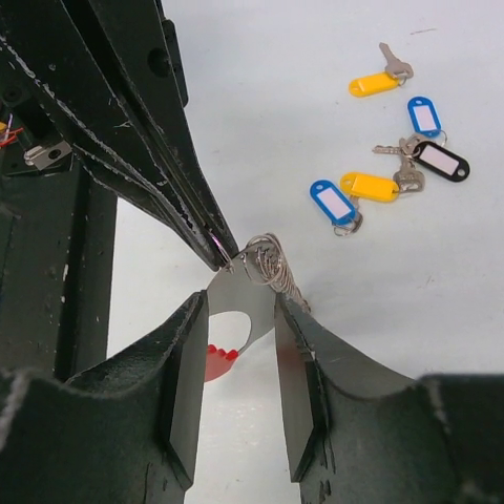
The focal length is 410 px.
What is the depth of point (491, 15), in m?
0.40
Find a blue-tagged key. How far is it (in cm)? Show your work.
Position in the image: (422, 109)
Edge pixels: (411, 121), (436, 113)
Size in pixels = √((436 - 411)² + (121 - 113)²) = 26 px
True size ≈ 2.3 cm
Distance from the camera = focal length · true size / size in pixels = 410 · 2.3 / 26 = 36.3 cm
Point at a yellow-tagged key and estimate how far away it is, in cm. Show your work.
Position in the image: (355, 184)
Edge pixels: (340, 181), (398, 192)
Size in pixels = √((398 - 340)² + (192 - 181)²) = 59 px
True size ≈ 4.8 cm
Distance from the camera = focal length · true size / size in pixels = 410 · 4.8 / 59 = 33.4 cm
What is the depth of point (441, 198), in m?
0.34
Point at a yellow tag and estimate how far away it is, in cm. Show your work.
Position in the image: (378, 83)
Edge pixels: (349, 90), (394, 78)
Size in pixels = √((394 - 349)² + (90 - 78)²) = 47 px
True size ≈ 4.4 cm
Distance from the camera = focal length · true size / size in pixels = 410 · 4.4 / 47 = 38.4 cm
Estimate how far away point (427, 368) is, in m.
0.29
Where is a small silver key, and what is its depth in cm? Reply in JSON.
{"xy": [397, 68], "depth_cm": 39.0}
